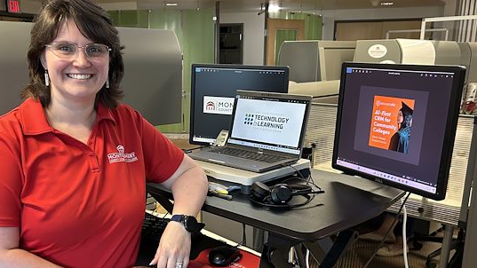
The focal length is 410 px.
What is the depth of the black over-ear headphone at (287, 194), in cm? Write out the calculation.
Opposite edges: (250, 189), (324, 192)
Actual size across the line of sight ~ 20.8 cm
Size in pixels = sqrt((324 - 250)**2 + (192 - 189)**2) = 74 px
Depth = focal length * actual size / size in pixels = 410 * 20.8 / 74 = 115.2 cm
